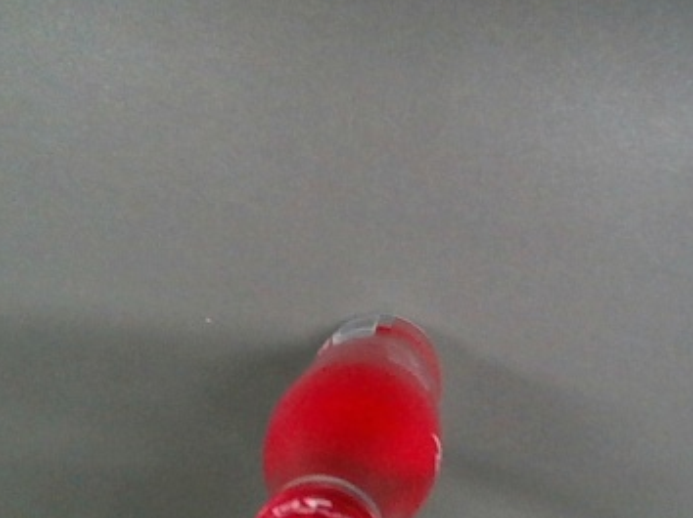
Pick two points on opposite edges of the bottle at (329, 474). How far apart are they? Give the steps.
Actual size ≈ 4.2 cm
Endpoints: (265, 463), (426, 493)
Apparent size = √((426 - 265)² + (493 - 463)²) = 164 px
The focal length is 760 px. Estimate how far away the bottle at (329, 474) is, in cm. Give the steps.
Depth = focal length × actual size / apparent size = 760 × 4.2 / 164 = 19.5 cm
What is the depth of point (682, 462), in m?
0.32
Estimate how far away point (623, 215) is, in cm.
31.6
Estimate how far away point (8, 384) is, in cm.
32.6
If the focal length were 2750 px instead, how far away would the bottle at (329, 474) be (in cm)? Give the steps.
Depth = focal length × actual size / apparent size = 2750 × 4.2 / 164 = 70.4 cm
